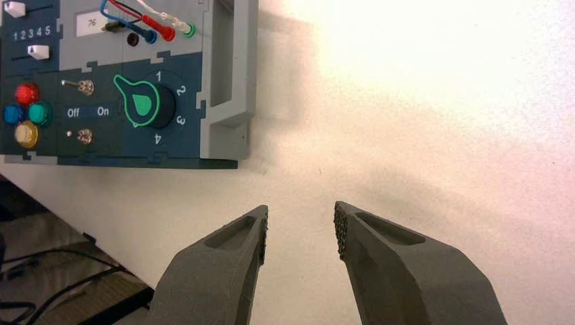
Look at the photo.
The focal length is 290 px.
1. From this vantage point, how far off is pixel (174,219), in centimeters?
Estimated at 37.9 centimeters.
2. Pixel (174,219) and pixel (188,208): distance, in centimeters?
Close to 2.8 centimeters.
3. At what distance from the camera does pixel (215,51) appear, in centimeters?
I'd estimate 26.7 centimeters.
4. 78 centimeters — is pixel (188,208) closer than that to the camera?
Yes.
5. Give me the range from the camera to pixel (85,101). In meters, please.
About 0.317 meters.
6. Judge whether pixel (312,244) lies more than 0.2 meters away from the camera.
Yes.
